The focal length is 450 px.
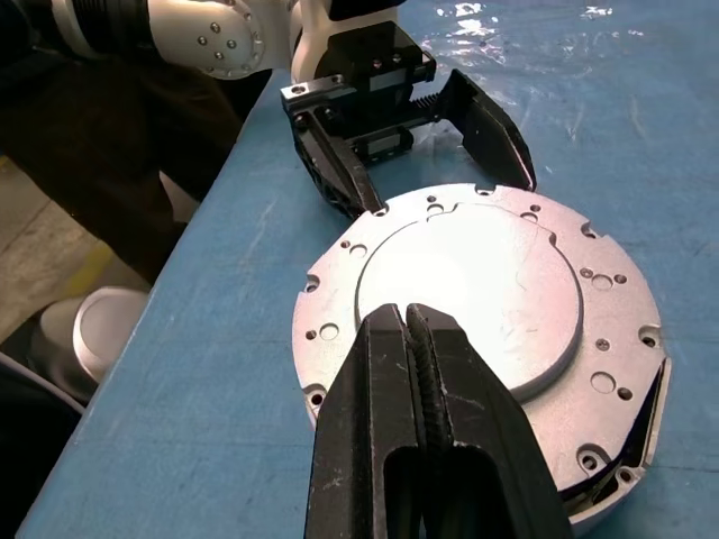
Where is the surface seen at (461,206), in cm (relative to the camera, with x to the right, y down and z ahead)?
(3.2, -1.9, 13.4)

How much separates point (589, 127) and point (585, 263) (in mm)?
125

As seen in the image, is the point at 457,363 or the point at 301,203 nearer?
the point at 457,363

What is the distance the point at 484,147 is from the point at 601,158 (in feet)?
0.174

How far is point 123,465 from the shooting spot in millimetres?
144

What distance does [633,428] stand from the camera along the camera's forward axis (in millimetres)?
92

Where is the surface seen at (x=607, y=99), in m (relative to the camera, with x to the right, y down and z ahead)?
(0.129, -0.088, 0.226)

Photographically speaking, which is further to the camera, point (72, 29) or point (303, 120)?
point (72, 29)

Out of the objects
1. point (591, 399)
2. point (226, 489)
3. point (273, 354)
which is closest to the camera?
point (591, 399)

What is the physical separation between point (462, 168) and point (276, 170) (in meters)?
0.093

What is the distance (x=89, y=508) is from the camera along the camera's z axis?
0.137 metres

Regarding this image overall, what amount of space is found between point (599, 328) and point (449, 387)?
61 mm

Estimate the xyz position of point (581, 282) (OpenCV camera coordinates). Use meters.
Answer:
(0.059, 0.003, 0.115)

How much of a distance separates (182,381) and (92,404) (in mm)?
36

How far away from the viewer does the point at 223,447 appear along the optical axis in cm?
14.1

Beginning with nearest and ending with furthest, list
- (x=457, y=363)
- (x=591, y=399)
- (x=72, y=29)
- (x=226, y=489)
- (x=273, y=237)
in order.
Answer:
1. (x=457, y=363)
2. (x=591, y=399)
3. (x=226, y=489)
4. (x=273, y=237)
5. (x=72, y=29)

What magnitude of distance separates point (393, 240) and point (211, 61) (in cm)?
19.1

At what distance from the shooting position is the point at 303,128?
18.8 centimetres

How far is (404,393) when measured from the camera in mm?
64

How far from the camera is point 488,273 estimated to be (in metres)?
0.116

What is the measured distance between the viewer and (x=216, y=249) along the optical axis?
0.203 metres

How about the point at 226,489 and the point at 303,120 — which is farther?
the point at 303,120

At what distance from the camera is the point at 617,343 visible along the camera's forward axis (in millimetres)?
103
